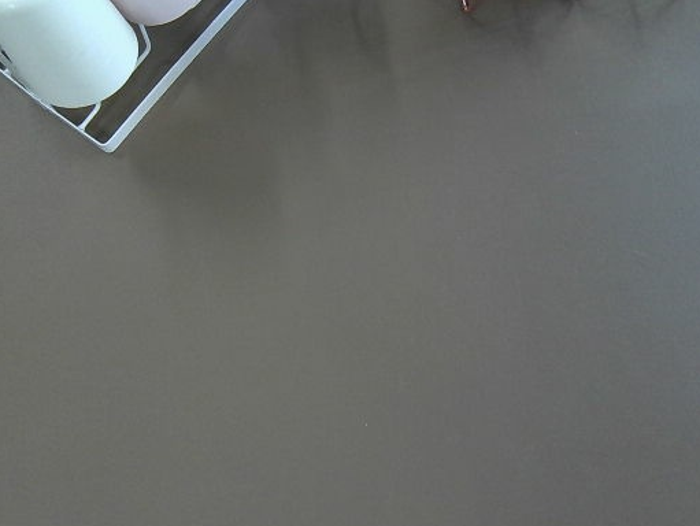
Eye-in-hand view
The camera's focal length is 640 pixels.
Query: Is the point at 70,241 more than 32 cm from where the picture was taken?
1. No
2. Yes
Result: 2. Yes
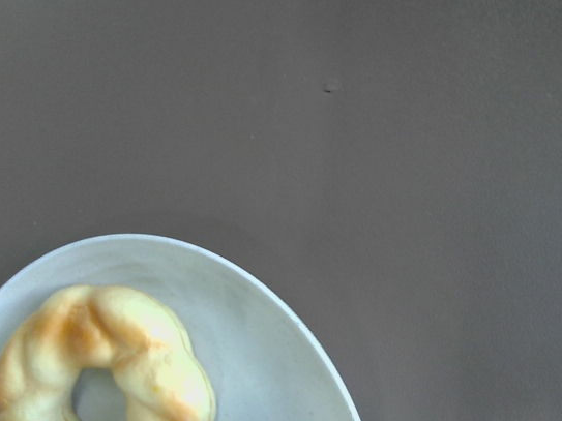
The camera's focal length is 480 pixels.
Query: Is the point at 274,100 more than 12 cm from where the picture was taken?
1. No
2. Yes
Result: 2. Yes
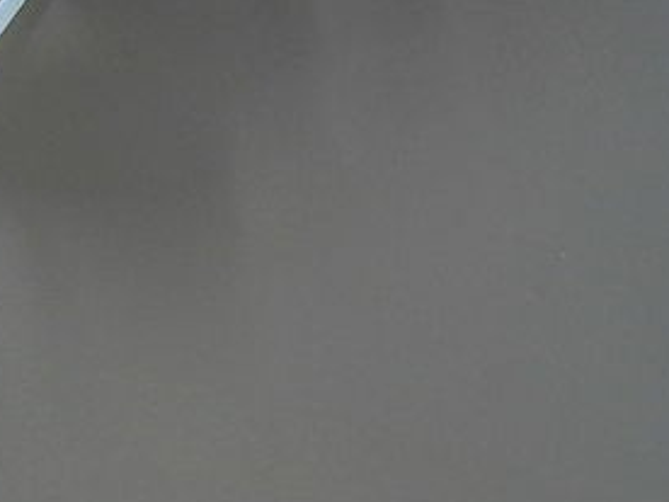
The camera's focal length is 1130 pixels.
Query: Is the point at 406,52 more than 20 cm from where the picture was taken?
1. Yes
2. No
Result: 1. Yes
